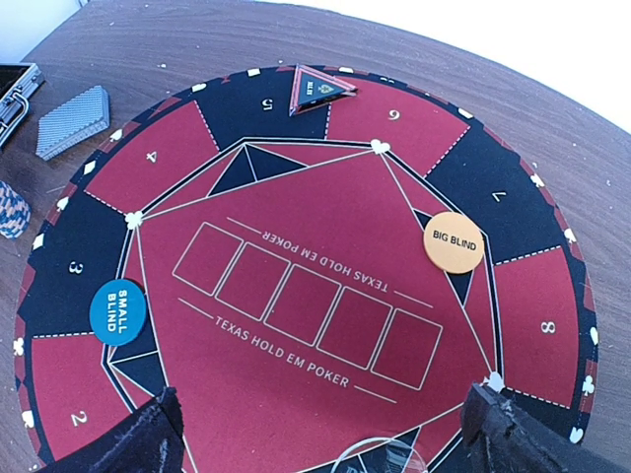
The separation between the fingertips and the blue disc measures 0.182 m.
